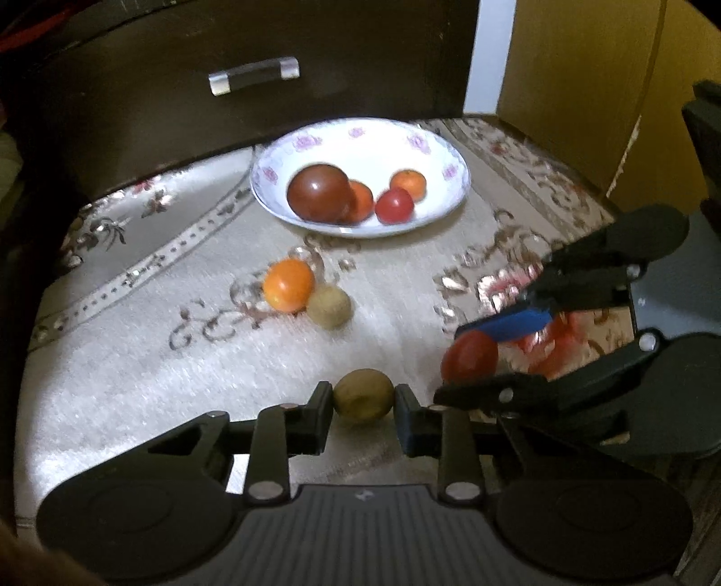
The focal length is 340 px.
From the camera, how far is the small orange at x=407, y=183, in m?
0.247

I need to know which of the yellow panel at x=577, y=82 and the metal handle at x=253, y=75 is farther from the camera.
yellow panel

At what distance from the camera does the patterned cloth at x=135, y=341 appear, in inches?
7.5

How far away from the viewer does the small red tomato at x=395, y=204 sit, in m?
0.228

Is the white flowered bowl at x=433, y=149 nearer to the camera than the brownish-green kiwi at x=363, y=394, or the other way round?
brownish-green kiwi

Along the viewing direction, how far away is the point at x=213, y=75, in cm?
24.2

